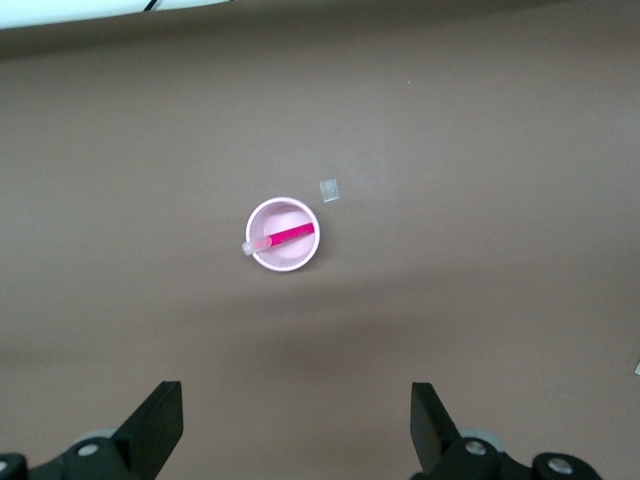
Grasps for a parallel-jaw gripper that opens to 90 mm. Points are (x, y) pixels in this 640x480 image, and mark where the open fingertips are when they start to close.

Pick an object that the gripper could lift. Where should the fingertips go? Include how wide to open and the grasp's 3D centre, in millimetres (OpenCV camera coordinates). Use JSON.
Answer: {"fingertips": [[254, 270], [286, 224]], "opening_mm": 73, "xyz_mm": [-68, 4, 502]}

